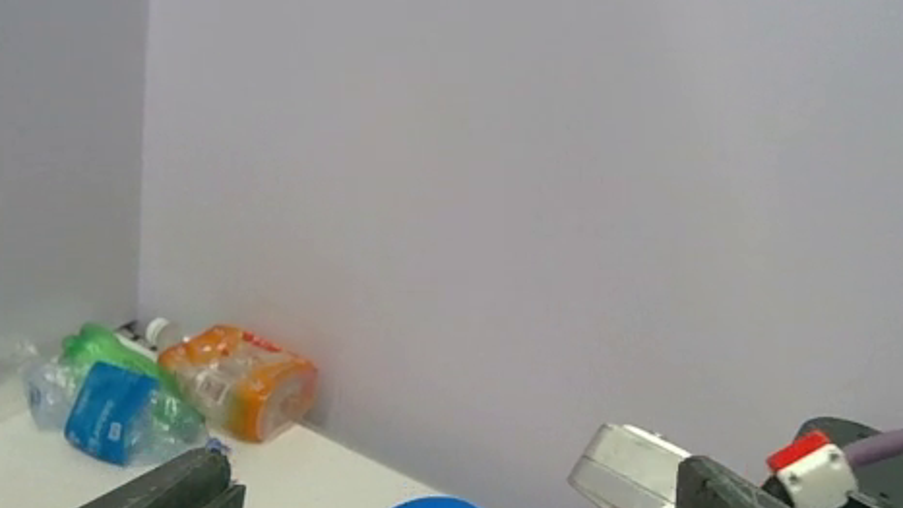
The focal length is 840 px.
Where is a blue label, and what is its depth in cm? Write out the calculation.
Position in the image: (117, 392)
Edges: (90, 455), (126, 371)
Span in the image = sqrt((126 - 90)^2 + (455 - 371)^2) = 91 px
Real span: about 8.6 cm
Distance = focal length * real span / span in the image = 840 * 8.6 / 91 = 79.4 cm
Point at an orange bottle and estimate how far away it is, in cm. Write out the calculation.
Position in the image: (247, 381)
Edges: (167, 349), (306, 413)
Span in the image = sqrt((306 - 167)^2 + (413 - 349)^2) = 153 px
Real span: about 16.2 cm
Distance = focal length * real span / span in the image = 840 * 16.2 / 153 = 88.9 cm
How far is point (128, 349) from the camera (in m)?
0.859
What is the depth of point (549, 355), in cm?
84.1
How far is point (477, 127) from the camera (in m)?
0.778
